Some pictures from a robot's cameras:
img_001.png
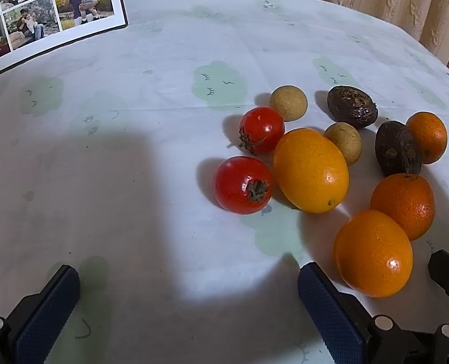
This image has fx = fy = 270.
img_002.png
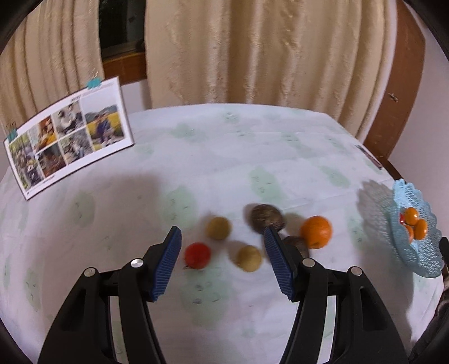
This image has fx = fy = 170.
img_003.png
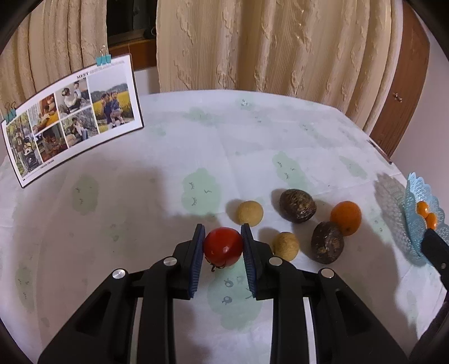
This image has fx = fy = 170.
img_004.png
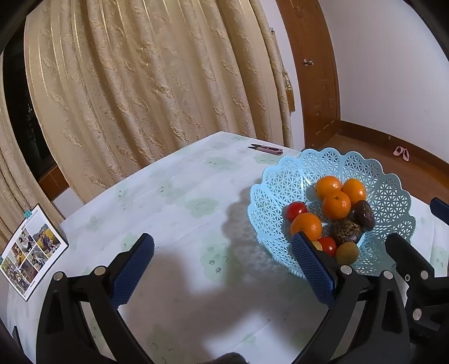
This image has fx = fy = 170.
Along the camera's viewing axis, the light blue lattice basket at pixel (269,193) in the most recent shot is 22.8 cm out.
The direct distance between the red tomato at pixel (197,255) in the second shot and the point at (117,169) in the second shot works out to 20.4 cm.
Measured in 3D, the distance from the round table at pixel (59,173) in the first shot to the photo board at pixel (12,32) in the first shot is 23.2 cm.
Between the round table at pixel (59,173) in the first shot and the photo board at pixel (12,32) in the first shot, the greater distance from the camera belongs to the photo board.
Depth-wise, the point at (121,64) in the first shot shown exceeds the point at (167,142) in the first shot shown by 5.8 cm.
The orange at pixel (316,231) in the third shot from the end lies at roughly 15.9 cm from the camera.
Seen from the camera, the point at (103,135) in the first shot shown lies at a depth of 15.8 cm.
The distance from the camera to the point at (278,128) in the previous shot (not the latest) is 30.0 cm.
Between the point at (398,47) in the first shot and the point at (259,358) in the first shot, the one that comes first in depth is the point at (259,358) in the first shot.
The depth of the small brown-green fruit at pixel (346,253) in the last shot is 13.1 cm.
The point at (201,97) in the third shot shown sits 34.2 cm from the camera.
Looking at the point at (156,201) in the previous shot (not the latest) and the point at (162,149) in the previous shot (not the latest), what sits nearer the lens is the point at (156,201) in the previous shot (not the latest).
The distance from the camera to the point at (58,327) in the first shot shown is 7.5 cm.
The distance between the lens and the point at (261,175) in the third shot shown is 21.3 cm.
